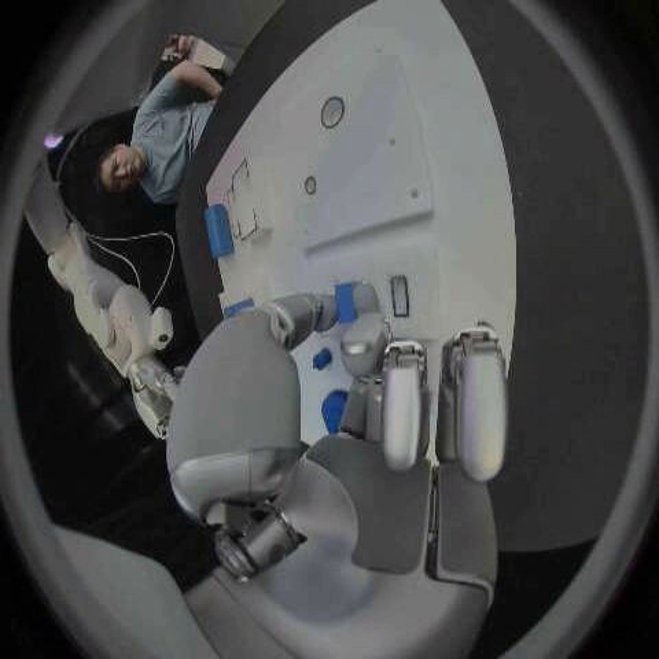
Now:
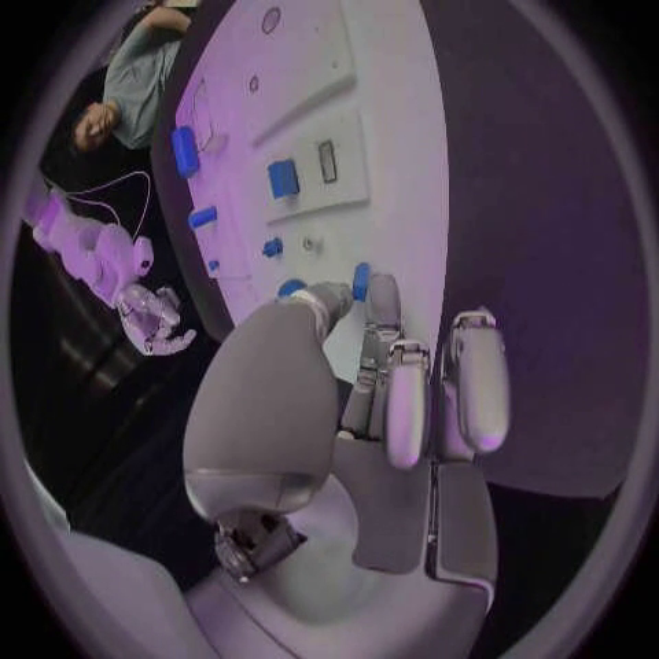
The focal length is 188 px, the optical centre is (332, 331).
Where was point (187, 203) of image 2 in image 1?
[216, 283]
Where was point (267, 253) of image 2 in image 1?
[317, 364]
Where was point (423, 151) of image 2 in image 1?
[492, 297]
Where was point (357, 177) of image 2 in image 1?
[430, 318]
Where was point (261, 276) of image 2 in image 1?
[302, 380]
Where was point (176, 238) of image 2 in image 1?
[198, 308]
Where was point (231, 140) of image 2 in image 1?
[277, 237]
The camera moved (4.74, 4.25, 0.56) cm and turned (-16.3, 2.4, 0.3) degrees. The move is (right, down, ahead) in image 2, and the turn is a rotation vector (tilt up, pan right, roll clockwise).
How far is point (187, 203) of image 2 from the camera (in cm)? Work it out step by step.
In image 1: (216, 283)
Lens distortion: too large to triangulate
Depth by eye: about 28.7 cm
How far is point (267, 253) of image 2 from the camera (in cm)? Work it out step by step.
In image 1: (317, 364)
Lens distortion: too large to triangulate
Depth by eye: about 18.8 cm
